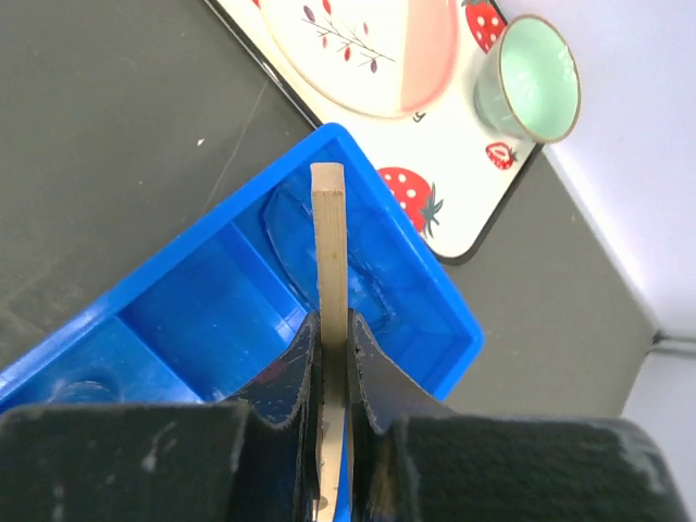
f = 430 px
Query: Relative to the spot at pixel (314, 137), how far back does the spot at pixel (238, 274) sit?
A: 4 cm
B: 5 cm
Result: B
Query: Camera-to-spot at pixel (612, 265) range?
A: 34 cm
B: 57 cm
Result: B
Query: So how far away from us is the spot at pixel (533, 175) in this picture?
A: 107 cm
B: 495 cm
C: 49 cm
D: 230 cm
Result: C
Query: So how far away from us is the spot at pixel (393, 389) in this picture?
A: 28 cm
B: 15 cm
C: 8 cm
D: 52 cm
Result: C
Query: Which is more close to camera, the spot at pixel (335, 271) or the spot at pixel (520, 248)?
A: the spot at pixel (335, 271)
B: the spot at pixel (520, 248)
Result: A
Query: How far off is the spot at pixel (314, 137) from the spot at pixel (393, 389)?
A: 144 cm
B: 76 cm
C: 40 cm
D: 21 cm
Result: D
